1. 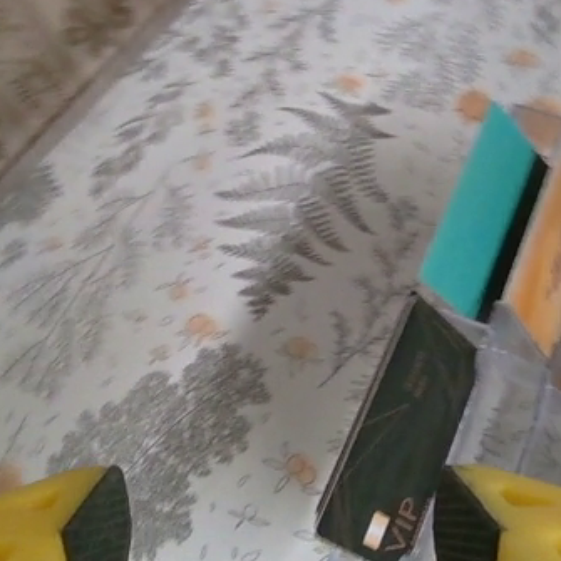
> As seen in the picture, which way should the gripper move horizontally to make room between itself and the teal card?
left
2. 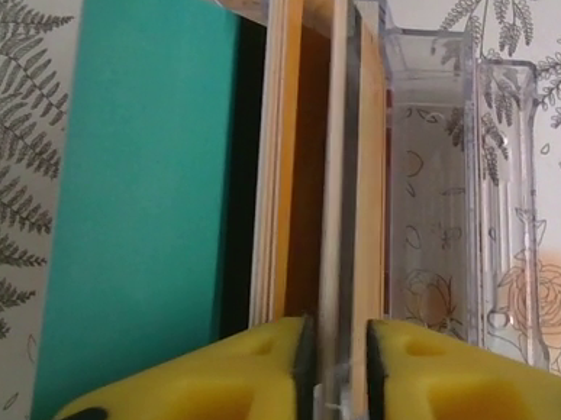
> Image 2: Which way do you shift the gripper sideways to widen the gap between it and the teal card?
right
